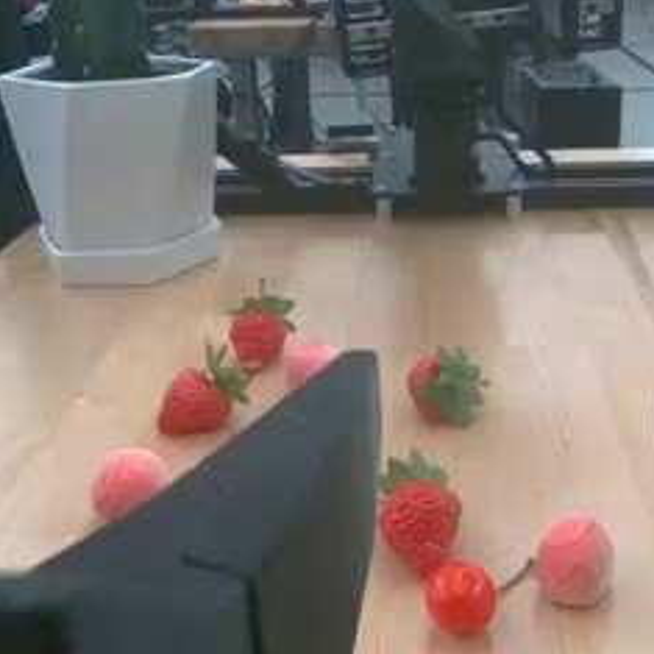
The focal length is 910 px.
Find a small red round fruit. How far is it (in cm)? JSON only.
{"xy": [460, 585], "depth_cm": 31.9}
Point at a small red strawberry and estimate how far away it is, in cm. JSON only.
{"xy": [196, 404], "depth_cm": 44.5}
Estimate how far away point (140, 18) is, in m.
0.609
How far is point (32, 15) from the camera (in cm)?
72.8
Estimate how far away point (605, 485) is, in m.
0.407
